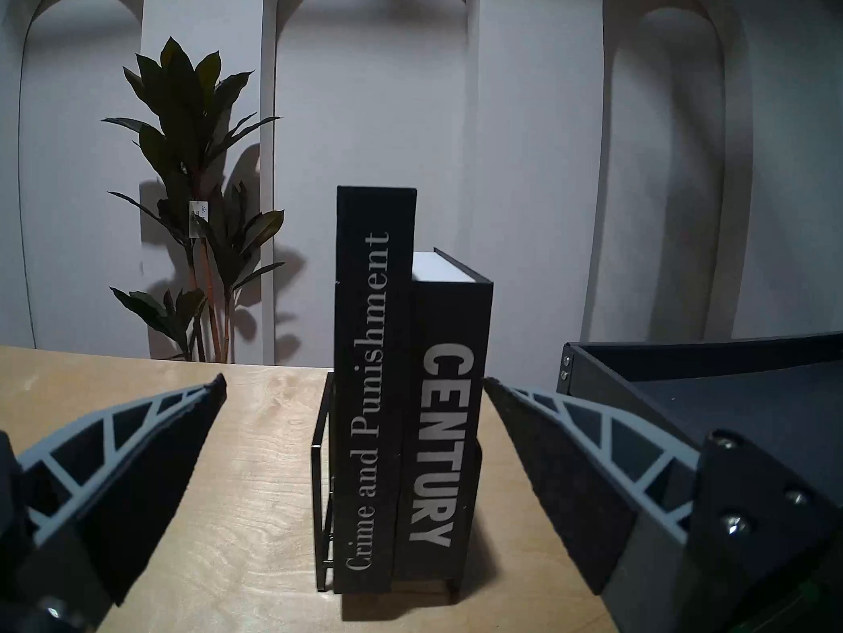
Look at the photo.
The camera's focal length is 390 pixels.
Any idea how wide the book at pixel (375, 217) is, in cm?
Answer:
4.2 centimetres
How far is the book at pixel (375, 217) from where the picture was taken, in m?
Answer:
0.194 metres
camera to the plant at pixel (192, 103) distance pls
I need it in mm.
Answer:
1148 millimetres
